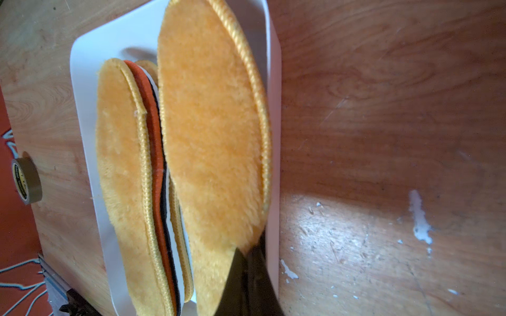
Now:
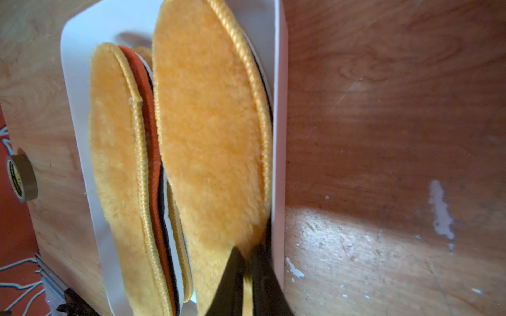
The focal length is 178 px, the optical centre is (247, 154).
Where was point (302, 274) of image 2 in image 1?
[296, 275]
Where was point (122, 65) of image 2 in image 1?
[128, 80]
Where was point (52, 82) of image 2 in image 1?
[58, 90]
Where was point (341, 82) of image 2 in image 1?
[330, 99]
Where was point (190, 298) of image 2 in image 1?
[190, 298]
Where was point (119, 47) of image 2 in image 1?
[125, 62]
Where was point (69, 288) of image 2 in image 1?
[71, 289]
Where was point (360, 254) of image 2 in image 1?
[348, 257]
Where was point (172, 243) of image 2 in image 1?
[174, 246]
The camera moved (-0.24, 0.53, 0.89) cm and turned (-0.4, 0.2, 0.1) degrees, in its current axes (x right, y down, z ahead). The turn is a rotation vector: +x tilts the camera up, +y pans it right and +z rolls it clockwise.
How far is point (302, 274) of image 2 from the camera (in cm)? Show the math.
Same point in image 1: (296, 275)
Lens distortion: small, but non-square pixels can throw off triangulation
Estimated depth ≈ 12.6 cm
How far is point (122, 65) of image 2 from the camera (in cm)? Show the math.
Same point in image 1: (128, 80)
Lens distortion: small, but non-square pixels can throw off triangulation
Estimated depth ≈ 12.7 cm
